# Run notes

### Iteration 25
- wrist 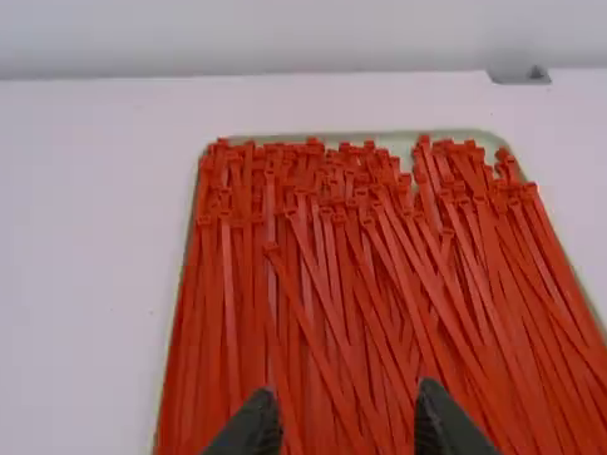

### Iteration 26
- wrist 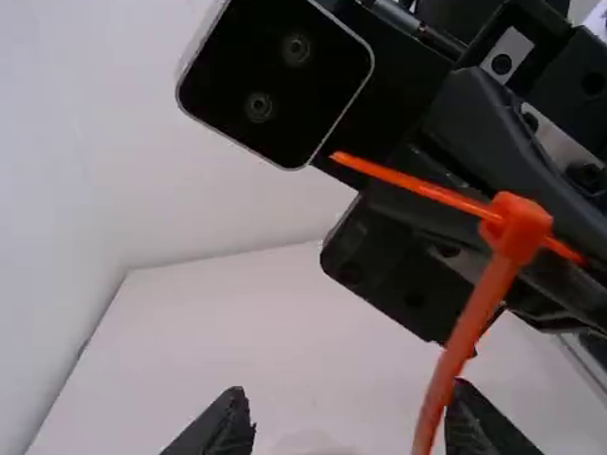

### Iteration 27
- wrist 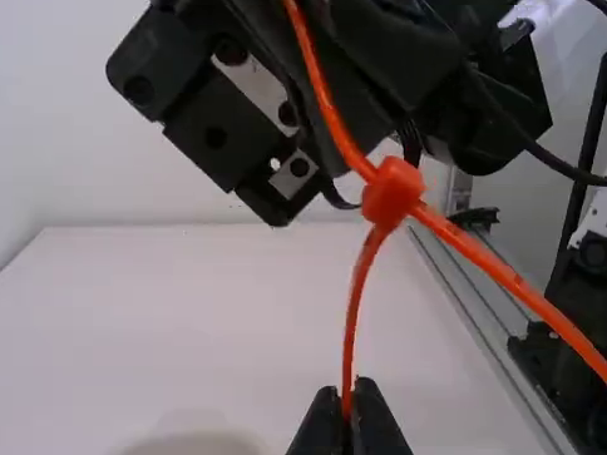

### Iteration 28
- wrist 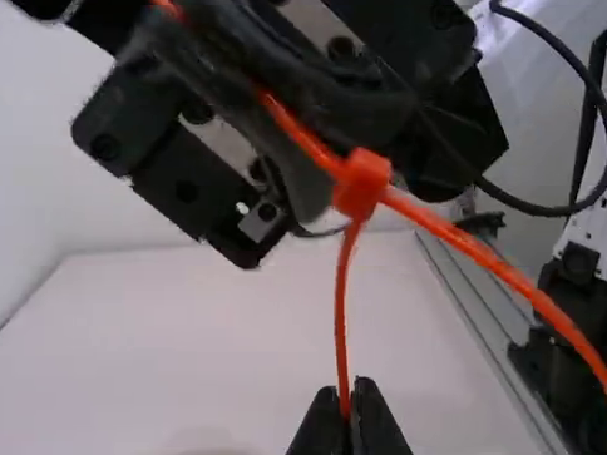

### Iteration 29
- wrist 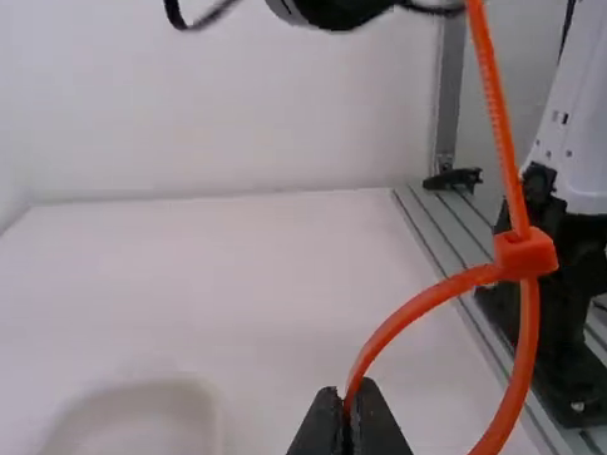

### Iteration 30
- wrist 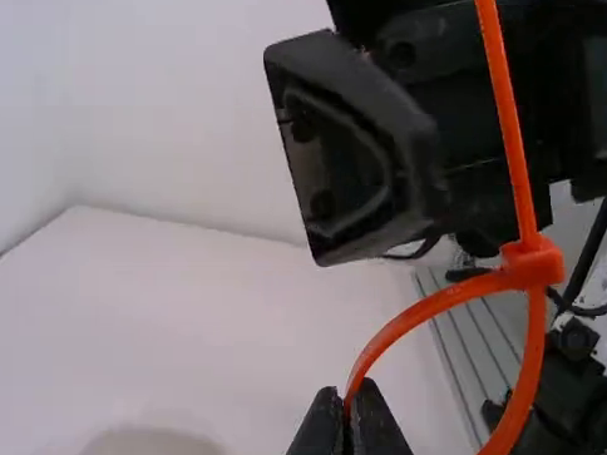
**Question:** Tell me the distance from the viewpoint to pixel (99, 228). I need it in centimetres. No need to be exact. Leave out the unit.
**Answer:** 92

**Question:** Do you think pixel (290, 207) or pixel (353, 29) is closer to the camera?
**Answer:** pixel (353, 29)

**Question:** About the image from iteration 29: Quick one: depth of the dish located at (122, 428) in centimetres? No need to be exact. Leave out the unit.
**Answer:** 44

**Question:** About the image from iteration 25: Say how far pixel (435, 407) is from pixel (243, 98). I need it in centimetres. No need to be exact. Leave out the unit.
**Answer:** 44

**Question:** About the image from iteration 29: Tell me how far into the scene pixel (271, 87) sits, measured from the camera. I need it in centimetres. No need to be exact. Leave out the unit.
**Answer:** 89

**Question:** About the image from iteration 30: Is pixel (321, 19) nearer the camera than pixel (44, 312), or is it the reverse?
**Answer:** pixel (44, 312)

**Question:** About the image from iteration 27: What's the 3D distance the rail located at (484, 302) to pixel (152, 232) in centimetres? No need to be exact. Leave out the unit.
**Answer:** 60

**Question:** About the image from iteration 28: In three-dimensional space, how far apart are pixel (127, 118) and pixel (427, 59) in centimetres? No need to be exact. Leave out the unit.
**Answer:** 8

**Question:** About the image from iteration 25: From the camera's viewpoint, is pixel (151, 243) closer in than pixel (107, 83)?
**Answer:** yes

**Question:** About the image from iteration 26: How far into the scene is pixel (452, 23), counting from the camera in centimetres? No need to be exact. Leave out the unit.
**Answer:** 20

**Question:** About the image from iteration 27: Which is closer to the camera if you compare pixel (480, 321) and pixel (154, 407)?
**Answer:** pixel (154, 407)

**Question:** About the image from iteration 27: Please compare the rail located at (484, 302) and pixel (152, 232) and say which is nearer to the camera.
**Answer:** rail located at (484, 302)

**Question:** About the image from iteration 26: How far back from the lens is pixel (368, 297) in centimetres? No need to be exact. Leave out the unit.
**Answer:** 15

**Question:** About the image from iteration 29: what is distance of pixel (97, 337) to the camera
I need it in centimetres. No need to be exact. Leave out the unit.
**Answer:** 57

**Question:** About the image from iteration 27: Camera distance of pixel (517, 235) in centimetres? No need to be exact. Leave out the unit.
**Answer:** 100

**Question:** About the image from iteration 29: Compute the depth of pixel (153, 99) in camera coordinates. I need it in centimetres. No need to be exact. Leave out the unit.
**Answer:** 90

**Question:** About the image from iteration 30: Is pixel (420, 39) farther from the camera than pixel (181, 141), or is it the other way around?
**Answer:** pixel (181, 141)

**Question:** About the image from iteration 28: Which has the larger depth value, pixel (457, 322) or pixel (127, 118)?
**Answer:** pixel (457, 322)

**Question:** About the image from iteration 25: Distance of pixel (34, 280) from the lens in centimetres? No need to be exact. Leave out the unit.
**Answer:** 33

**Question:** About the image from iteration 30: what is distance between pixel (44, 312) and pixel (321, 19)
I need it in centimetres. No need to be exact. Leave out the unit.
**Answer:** 62

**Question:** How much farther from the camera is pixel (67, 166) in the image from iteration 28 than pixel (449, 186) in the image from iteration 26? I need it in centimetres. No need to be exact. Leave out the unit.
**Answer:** 82

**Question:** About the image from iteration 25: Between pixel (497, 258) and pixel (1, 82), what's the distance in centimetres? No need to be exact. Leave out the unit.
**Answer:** 50

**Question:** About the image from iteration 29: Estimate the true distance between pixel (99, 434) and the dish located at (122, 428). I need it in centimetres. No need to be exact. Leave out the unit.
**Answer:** 2

